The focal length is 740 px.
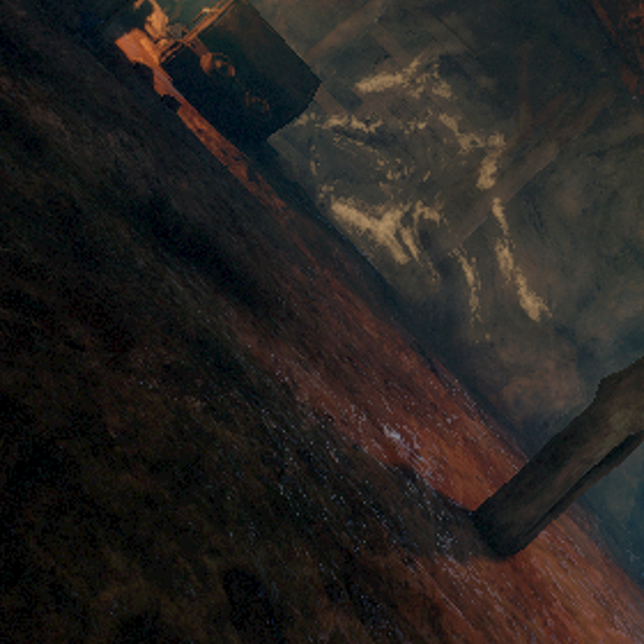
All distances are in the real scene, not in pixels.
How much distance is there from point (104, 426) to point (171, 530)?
352 millimetres

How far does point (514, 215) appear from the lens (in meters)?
12.5

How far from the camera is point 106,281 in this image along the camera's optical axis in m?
3.39

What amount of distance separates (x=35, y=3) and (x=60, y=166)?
7.24ft

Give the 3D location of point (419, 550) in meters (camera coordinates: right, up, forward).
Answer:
(0.56, -1.19, 4.30)

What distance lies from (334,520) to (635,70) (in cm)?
770

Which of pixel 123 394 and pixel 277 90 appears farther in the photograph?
pixel 277 90

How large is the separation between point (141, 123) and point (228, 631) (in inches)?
161

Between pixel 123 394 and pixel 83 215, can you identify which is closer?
pixel 123 394

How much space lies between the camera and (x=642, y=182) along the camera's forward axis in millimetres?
11031

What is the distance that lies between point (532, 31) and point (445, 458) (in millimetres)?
7059

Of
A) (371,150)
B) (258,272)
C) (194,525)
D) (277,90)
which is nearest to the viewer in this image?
(194,525)

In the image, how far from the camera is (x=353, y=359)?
19.9 ft

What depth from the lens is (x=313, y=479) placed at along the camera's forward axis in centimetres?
343

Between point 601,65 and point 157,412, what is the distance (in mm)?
9409

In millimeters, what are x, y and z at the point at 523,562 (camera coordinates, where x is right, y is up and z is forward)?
(1523, -1716, 5793)

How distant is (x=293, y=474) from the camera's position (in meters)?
3.26

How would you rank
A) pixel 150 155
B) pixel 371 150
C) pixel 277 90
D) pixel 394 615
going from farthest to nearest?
pixel 371 150, pixel 277 90, pixel 150 155, pixel 394 615

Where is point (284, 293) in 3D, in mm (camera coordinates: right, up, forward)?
(-263, 257, 5760)

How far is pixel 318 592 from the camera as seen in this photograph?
279 cm

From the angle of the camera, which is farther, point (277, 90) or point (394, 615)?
point (277, 90)

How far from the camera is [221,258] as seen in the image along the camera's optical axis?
514 cm

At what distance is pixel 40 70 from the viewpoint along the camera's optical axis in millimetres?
4638
